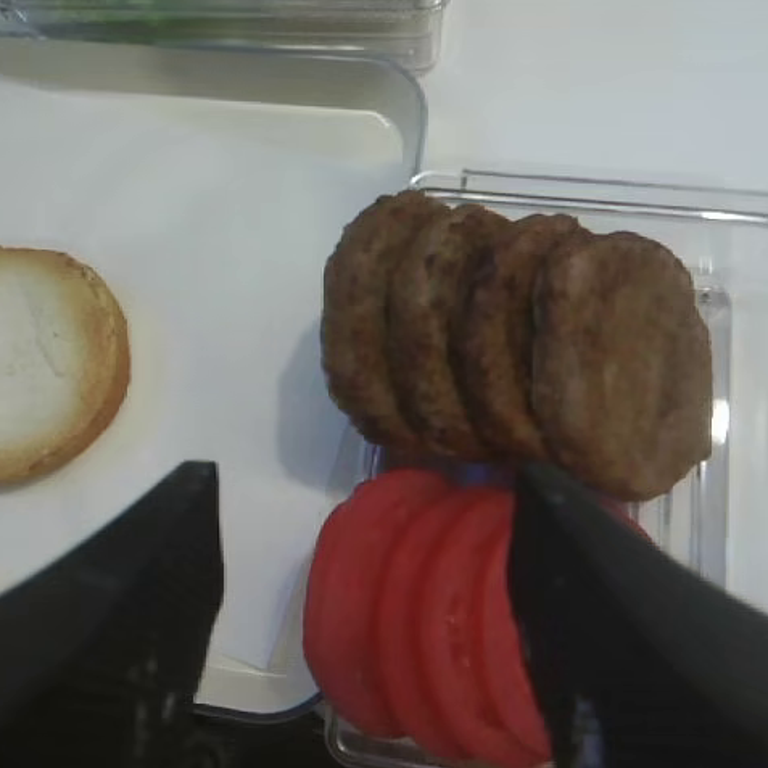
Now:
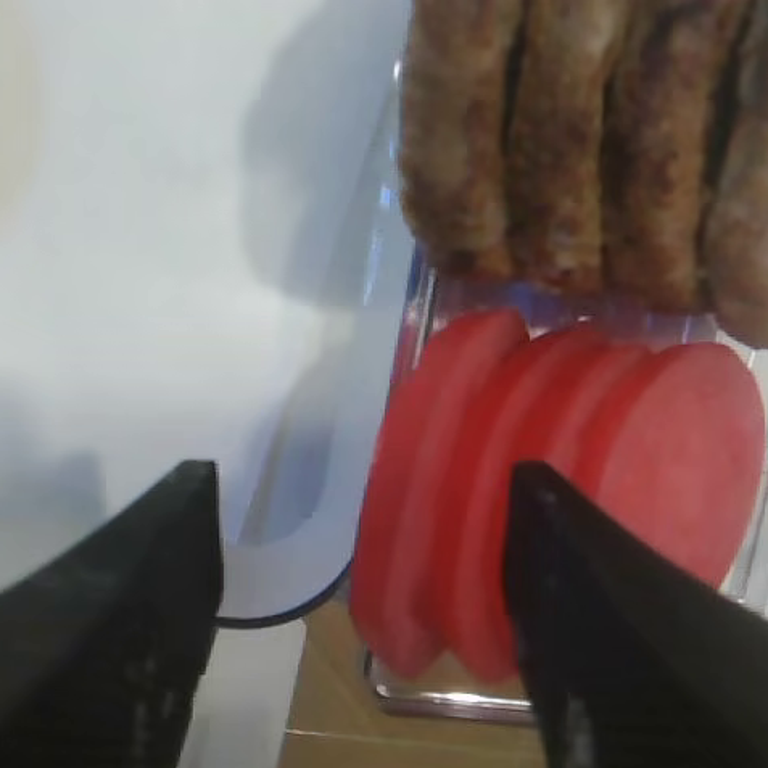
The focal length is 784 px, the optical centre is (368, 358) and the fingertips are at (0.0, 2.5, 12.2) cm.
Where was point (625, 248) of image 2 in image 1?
[479, 417]
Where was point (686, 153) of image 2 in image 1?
[493, 354]
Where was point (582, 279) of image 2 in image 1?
[457, 438]
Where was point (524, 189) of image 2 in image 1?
[399, 379]
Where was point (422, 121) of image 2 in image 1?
[330, 342]
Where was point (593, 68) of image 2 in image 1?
[422, 310]
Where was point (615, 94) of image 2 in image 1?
[451, 326]
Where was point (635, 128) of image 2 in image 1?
[462, 343]
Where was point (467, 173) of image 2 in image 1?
[355, 366]
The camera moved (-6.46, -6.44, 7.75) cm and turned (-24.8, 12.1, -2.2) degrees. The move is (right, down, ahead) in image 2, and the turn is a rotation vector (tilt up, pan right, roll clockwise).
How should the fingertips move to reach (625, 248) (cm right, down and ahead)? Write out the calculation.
Match in image 1: (479, 417)
Lens distortion: small
With the camera's turn undone = (479, 417) rotated by (24.8, -12.1, 2.2) degrees = (316, 66)
Disparity in x = 316 − 625 = -309 px
Pixels from centre = 316 − 368 = -52 px
Depth = (focal length × move right − pixels from centre × move ahead) ÷ disparity = (784 × (-6.46) − (-52) × 7.75) ÷ (-309) = (-5064.64 − (-403)) ÷ (-309) = -4661.64 ÷ (-309) = 15.1 cm
Right of the camera = (x − centre x) × depth ÷ focal length = (625 − 368) × 15.1 ÷ 784 = 4.9 cm
Down from the camera = (y − centre y) × depth ÷ focal length = (248 − 358) × 15.1 ÷ 784 = -2.1 cm
From the fingertips = (right, down, depth) − fingertips = (4.9, -2.1, 15.1) − (0.0, 2.5, 12.2) = (4.9, -4.6, 2.9) cm
Between the fingers? no
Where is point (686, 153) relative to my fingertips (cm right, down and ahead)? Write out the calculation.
Match in image 1: (493, 354)
Lens distortion: small
With the camera's turn undone = (493, 354) rotated by (24.8, -12.1, 2.2) degrees = (335, -6)
Disparity in x = 335 − 686 = -351 px
Pixels from centre = 335 − 368 = -33 px
Depth = (focal length × move right − pixels from centre × move ahead) ÷ disparity = (784 × (-6.46) − (-33) × 7.75) ÷ (-351) = (-5064.64 − (-255.75)) ÷ (-351) = -4808.89 ÷ (-351) = 13.7 cm
Right of the camera = (x − centre x) × depth ÷ focal length = (686 − 368) × 13.7 ÷ 784 = 5.6 cm
Down from the camera = (y − centre y) × depth ÷ focal length = (153 − 358) × 13.7 ÷ 784 = -3.6 cm
From the fingertips = (right, down, depth) − fingertips = (5.6, -3.6, 13.7) − (0.0, 2.5, 12.2) = (5.6, -6.1, 1.5) cm
Between the fingers? no
